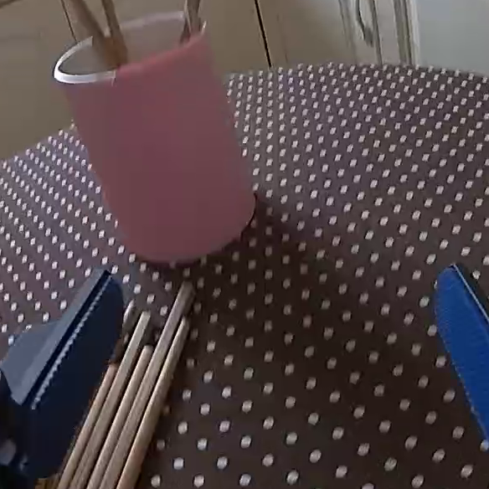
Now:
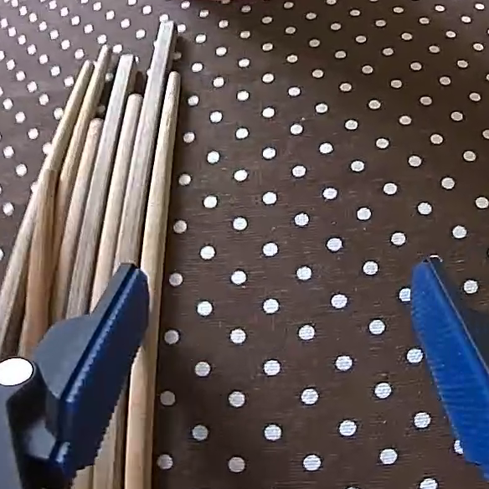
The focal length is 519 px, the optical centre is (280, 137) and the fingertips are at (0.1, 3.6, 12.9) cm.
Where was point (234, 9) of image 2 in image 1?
[178, 274]
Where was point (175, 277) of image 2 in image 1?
[152, 481]
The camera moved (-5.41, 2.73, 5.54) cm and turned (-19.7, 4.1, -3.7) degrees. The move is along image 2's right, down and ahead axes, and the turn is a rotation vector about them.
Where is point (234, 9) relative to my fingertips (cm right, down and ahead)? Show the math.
Same point in image 1: (178, 274)
Lens distortion: small
Corrected for the turn = (178, 274) rotated by (19.7, -4.1, 3.7) degrees = (139, 85)
Shift in x = 139 − 234 = -95 px
Pixels from centre = 139 − 280 = -141 px
Depth = (focal length × move right − pixels from centre × move ahead) / shift = (519 × (-5.41) − (-141) × 5.54) / (-95) = (-2807.79 − (-781.14)) / (-95) = -2026.65 / (-95) = 21.3 cm
Right of the camera = (x − centre x) × depth / focal length = (234 − 280) × 21.3 / 519 = -1.9 cm
Down from the camera = (y − centre y) × depth / focal length = (9 − 137) × 21.3 / 519 = -5.3 cm
From the fingertips = (right, down, depth) − fingertips = (-1.9, -5.3, 21.3) − (0.1, 3.6, 12.9) = (-2.0, -8.9, 8.4) cm
Between the fingers? no
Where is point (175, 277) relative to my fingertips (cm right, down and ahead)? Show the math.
Same point in image 1: (152, 481)
Lens distortion: too large to triangulate
Depth ≈ 13.5 cm
Right of the camera ≈ -2.8 cm
Down from the camera ≈ 3.8 cm
From the fingertips = (right, down, depth) − fingertips = (-2.8, 3.8, 13.5) − (0.1, 3.6, 12.9) = (-2.9, 0.2, 0.6) cm
Between the fingers? maybe
